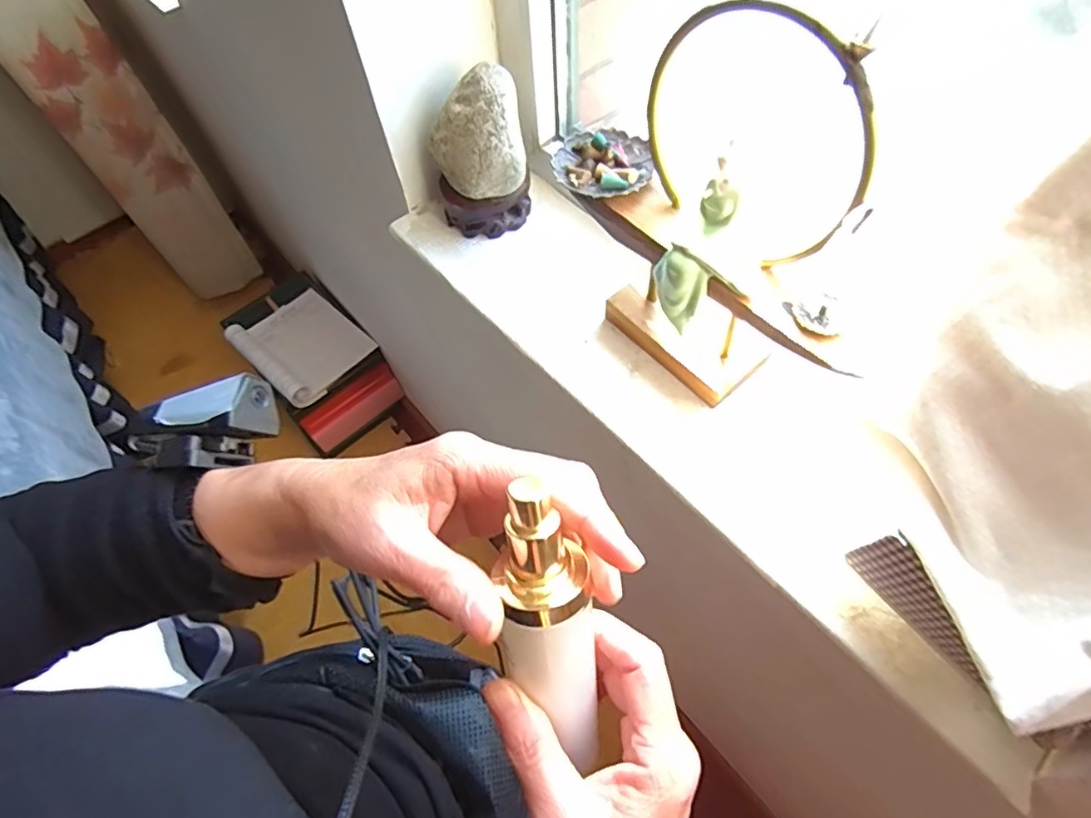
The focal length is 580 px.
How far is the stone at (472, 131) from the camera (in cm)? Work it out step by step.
Endpoints: (480, 62), (480, 200)
Physical size ≈ 12.6 cm
Apparent size = 200 - 62 = 138 px
Distance from the camera = focal length · physical size / apparent size = 580 · 12.6 / 138 = 53.0 cm
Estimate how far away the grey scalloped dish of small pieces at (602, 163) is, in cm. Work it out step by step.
Endpoints: (550, 163), (653, 163)
Physical size ≈ 8.1 cm
Apparent size = 653 - 550 = 103 px
Distance from the camera = focal length · physical size / apparent size = 580 · 8.1 / 103 = 45.6 cm
